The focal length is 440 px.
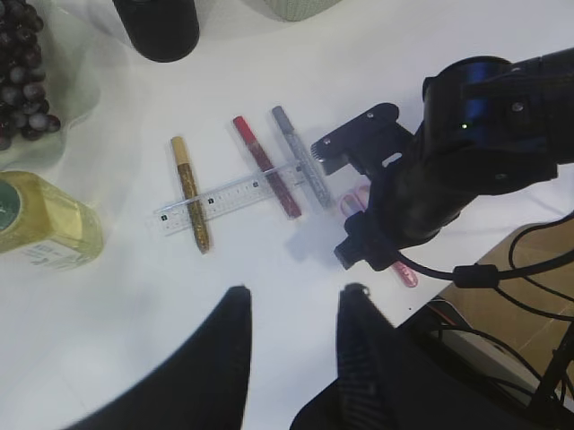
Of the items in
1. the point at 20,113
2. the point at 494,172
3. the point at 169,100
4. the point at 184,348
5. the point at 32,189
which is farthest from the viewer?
the point at 169,100

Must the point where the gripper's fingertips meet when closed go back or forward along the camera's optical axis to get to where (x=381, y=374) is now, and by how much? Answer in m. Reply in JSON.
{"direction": "back", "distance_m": 0.044}

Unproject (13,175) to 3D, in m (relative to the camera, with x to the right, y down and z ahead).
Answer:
(-0.201, -0.018, 0.326)

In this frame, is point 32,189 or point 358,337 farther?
point 32,189

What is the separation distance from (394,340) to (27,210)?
1.013 ft

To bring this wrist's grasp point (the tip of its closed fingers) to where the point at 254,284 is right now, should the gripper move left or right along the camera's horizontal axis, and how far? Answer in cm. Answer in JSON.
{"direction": "left", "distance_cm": 3.7}

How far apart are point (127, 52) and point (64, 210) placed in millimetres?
226

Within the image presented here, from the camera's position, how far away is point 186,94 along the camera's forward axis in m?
0.500

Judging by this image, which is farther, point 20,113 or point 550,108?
point 20,113

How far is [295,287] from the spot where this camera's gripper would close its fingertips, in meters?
0.343

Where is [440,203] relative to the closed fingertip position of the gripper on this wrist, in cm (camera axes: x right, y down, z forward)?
(9.7, -2.9, 16.5)

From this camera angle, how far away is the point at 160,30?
448 mm

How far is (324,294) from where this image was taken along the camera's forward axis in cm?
45.9

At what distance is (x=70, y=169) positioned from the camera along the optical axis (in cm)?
47.0

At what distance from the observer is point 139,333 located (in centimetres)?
43.7

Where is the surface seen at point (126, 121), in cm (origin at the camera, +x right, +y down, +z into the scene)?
(-17.8, -8.7, 48.7)

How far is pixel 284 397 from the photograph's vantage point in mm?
434

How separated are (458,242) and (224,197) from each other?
25.9cm

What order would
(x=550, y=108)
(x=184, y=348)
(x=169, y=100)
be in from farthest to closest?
(x=169, y=100), (x=550, y=108), (x=184, y=348)

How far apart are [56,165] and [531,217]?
0.520 meters

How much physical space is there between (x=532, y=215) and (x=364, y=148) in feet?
0.869

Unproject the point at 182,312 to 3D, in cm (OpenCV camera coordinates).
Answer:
(-10.6, 11.3, 44.4)

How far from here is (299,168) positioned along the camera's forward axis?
1.578 ft

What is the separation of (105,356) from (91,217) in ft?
0.445

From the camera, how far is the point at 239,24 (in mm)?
526

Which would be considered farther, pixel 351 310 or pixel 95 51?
pixel 95 51

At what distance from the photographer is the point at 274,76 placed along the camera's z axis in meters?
0.513
